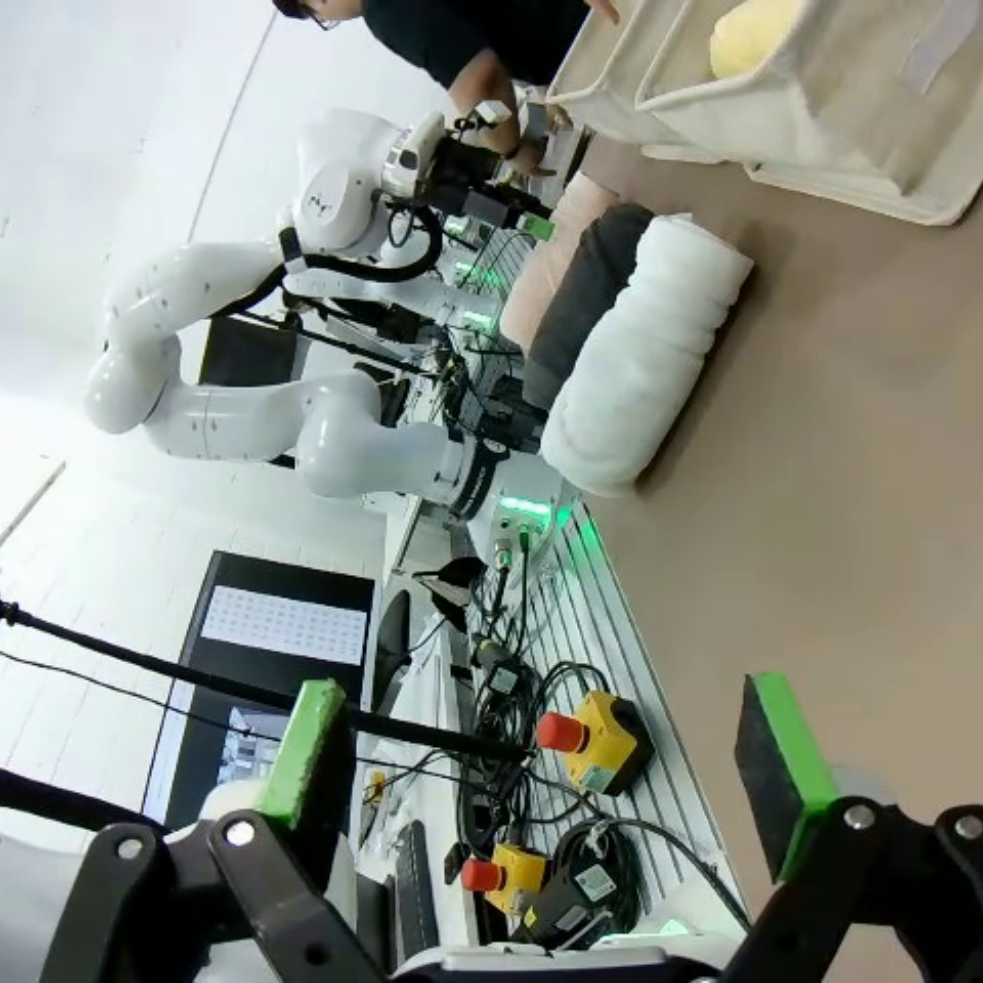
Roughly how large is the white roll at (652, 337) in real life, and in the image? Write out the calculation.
Real size ~ 20.6 cm
Edge pixels: (577, 483), (707, 232)
Size in the image = sqrt((707 - 577)**2 + (483 - 232)**2) = 283 px
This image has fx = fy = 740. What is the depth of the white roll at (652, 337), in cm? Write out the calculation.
Depth = focal length * real size / size in the image = 740 * 20.6 / 283 = 53.9 cm
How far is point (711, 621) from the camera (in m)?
0.438
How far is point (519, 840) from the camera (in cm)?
90.0
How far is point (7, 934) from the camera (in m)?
0.287
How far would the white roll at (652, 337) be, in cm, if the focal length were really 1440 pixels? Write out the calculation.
Depth = focal length * real size / size in the image = 1440 * 20.6 / 283 = 104.8 cm
